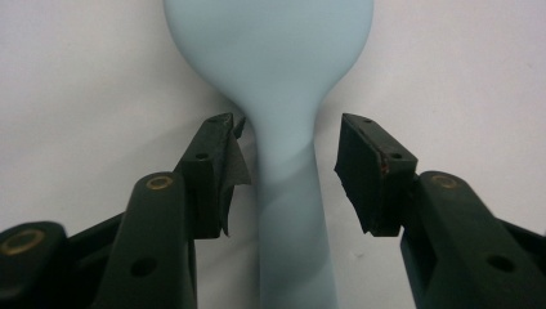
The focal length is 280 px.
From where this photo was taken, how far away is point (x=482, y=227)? 2.3in.
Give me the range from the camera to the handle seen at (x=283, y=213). 3.6in.
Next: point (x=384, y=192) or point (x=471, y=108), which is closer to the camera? Point (x=384, y=192).
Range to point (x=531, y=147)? 5.2in.
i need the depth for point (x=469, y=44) 5.2in.
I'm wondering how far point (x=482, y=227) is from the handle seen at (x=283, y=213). 2.1in.
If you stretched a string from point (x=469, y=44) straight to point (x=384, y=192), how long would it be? 4.2in.
